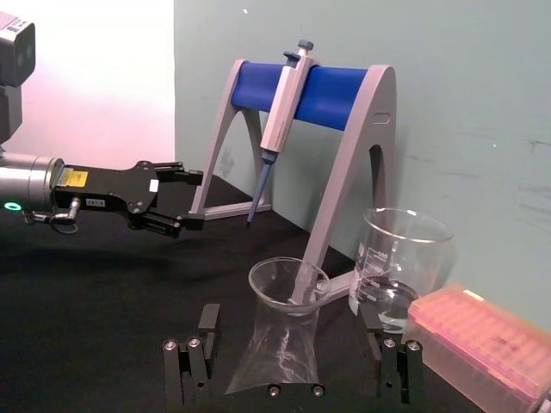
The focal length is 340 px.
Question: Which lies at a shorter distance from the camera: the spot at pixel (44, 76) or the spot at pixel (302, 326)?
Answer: The spot at pixel (302, 326).

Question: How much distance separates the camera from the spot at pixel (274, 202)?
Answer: 27.2 inches.

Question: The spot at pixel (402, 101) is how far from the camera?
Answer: 16.8 inches.

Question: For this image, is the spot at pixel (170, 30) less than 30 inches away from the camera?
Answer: No.

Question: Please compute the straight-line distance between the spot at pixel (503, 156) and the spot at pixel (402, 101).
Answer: 5.4 inches.

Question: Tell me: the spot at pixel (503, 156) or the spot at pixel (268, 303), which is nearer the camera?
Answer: The spot at pixel (268, 303).

